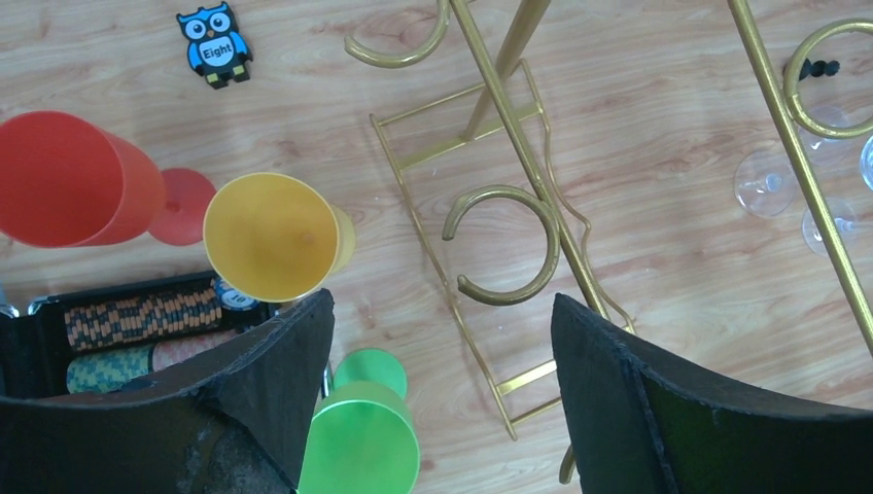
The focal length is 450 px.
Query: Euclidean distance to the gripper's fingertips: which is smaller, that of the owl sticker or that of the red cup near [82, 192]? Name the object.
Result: The red cup.
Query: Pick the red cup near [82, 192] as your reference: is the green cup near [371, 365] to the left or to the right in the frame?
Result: Right.
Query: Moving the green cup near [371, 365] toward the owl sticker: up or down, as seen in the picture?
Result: Up.
